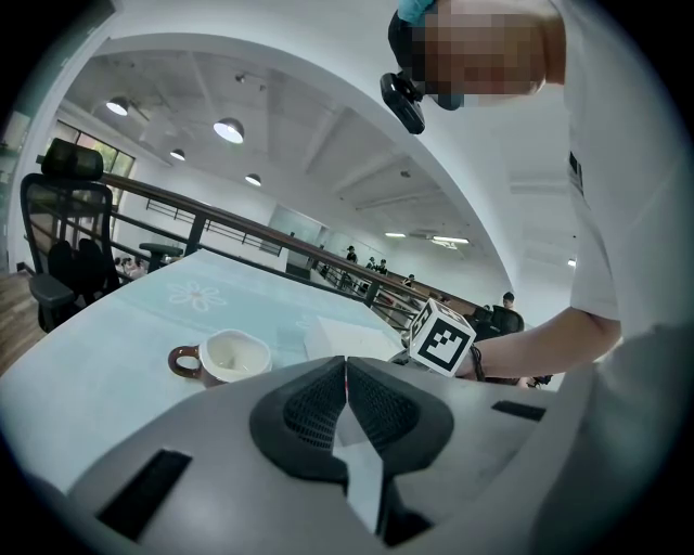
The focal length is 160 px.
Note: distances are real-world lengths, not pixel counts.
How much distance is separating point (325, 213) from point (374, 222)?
1958 millimetres

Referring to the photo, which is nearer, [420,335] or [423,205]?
[420,335]

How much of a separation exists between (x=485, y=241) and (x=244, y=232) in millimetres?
3019

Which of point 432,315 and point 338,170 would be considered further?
point 338,170

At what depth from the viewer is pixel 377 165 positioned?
11.851 feet

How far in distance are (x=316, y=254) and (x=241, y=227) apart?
478 mm

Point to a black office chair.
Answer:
[54,237]

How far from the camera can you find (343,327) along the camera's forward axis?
40.0 cm

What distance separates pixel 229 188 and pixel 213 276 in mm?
6195

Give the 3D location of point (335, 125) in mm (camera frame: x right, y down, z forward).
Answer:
(-219, -3316, 2839)

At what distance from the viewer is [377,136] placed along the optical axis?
2742 millimetres

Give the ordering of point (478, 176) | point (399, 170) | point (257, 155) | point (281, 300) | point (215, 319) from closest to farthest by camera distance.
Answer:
point (215, 319)
point (281, 300)
point (478, 176)
point (399, 170)
point (257, 155)

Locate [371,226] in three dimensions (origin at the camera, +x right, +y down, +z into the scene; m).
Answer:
(1.025, -1.996, 6.325)

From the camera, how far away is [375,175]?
13.142 ft

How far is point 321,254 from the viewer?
3.442 feet

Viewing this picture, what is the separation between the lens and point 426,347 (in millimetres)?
182

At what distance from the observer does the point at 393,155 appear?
10.117 ft

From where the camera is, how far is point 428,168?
4.428 feet
